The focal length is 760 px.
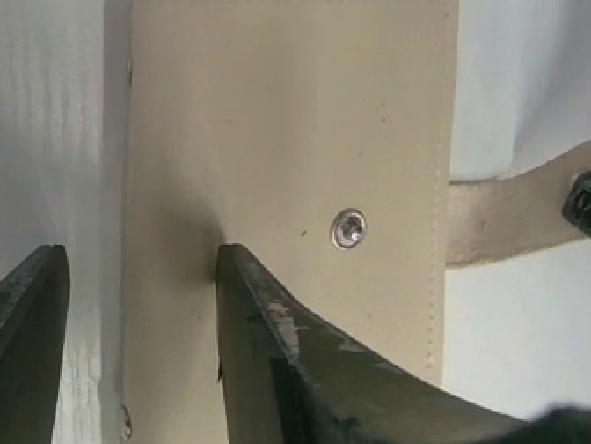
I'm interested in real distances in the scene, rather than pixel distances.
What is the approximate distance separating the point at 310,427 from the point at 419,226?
0.112m

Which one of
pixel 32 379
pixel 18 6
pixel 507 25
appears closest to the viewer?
pixel 32 379

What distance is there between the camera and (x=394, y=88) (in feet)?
0.554

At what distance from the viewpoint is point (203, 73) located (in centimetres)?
14.5

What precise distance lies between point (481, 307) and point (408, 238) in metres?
0.044

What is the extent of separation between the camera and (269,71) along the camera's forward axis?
152mm

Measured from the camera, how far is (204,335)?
15.8 cm

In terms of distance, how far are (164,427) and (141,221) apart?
0.148 ft

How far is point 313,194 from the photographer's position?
16.3 cm

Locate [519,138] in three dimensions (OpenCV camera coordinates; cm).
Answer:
(5.5, -2.2, 20.6)

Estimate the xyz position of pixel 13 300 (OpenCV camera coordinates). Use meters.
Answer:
(-0.041, 0.011, 0.105)

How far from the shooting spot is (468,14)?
0.188 meters

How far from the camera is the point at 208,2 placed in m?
0.143

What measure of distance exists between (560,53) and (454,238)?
55 millimetres

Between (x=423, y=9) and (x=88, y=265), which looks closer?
(x=88, y=265)

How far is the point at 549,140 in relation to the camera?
8.37 inches

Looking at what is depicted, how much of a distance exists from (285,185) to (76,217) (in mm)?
43

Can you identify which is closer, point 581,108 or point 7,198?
point 7,198

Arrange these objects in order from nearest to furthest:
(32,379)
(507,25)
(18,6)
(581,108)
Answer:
(32,379)
(18,6)
(507,25)
(581,108)

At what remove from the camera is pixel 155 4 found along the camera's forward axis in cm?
13.8

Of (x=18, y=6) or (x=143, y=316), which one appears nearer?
(x=18, y=6)

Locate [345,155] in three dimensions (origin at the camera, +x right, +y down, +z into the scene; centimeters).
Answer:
(1.0, -1.4, 16.5)

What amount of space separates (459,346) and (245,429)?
4.53 inches
